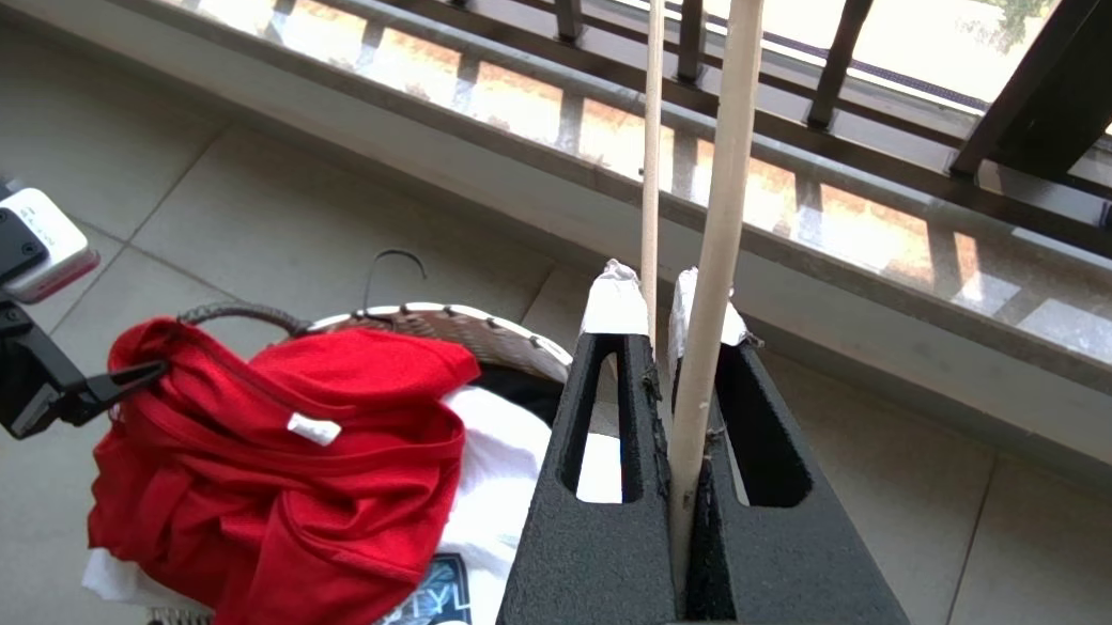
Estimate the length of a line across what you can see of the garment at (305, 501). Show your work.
Physical span ~ 22.3 cm
Edge pixels: (98, 468), (443, 523)
Span in the image = sqrt((443 - 98)**2 + (523 - 468)**2) = 349 px
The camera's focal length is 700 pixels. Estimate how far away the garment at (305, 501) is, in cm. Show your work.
Depth = focal length * physical span / span in the image = 700 * 22.3 / 349 = 44.7 cm
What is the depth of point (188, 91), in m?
1.05
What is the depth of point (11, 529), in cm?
84.7
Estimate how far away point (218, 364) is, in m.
0.44
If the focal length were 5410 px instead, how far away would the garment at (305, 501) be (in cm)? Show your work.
Depth = focal length * physical span / span in the image = 5410 * 22.3 / 349 = 345.7 cm
